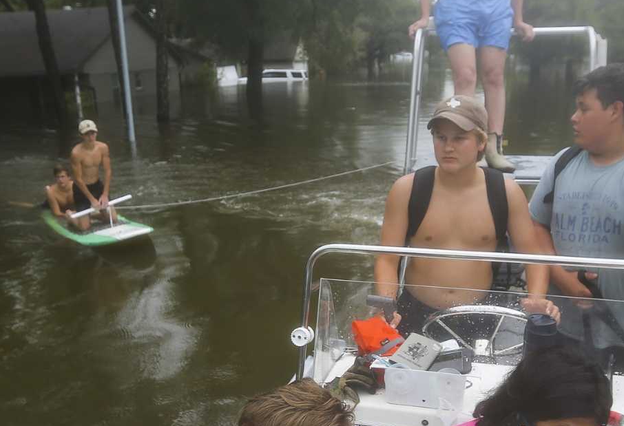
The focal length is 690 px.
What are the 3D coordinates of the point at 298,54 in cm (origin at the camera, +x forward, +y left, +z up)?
(5875, 102, 1290)

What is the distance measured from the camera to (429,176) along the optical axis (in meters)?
3.44

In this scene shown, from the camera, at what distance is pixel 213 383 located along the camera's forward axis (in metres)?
5.44

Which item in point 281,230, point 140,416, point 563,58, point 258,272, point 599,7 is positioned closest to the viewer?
point 140,416

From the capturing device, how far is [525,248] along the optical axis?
129 inches

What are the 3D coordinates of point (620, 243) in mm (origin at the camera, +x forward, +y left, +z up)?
(3052, -1388, -142)

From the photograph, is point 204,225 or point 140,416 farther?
point 204,225

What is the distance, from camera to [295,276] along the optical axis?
26.9 feet

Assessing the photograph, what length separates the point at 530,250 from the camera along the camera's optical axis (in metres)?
3.28

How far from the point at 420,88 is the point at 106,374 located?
3467 mm

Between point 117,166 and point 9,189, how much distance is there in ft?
11.3

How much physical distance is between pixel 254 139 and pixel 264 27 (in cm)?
878

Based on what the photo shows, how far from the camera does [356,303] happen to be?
2871mm

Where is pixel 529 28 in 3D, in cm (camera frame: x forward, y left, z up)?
(569, -176, 146)

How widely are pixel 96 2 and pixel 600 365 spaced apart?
4577 cm

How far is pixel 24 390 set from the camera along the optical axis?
543cm

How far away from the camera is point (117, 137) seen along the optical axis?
23111mm

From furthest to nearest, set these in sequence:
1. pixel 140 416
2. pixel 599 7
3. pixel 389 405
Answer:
pixel 599 7 > pixel 140 416 > pixel 389 405

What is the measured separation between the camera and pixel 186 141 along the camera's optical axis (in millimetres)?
21533

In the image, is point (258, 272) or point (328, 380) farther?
point (258, 272)

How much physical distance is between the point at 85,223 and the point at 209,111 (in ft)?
70.6

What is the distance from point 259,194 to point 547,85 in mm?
33648

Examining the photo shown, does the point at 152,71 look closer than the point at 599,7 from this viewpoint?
Yes
